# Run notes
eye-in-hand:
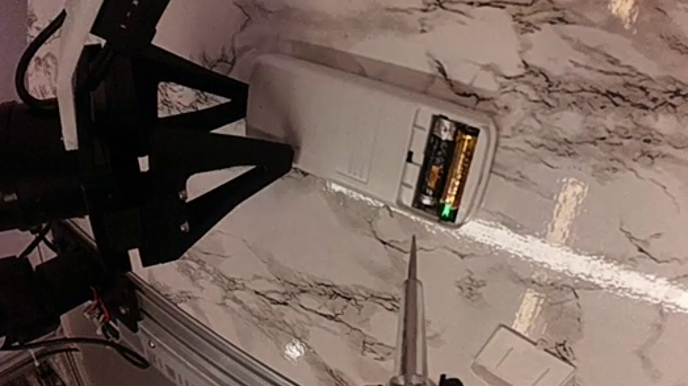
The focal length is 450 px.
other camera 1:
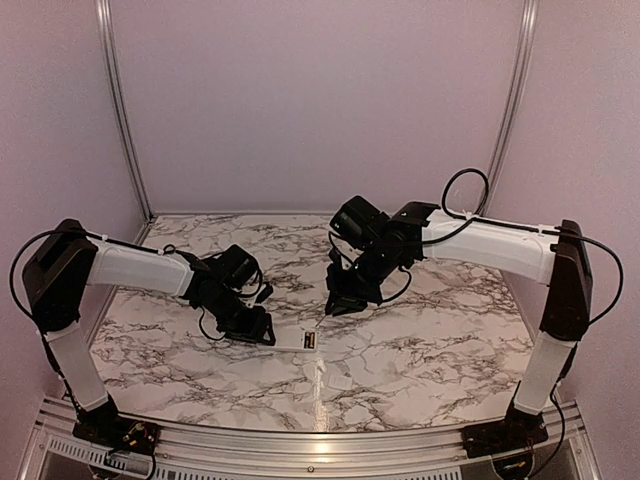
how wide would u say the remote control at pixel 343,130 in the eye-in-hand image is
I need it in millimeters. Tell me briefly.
I'd put it at 52 millimeters.
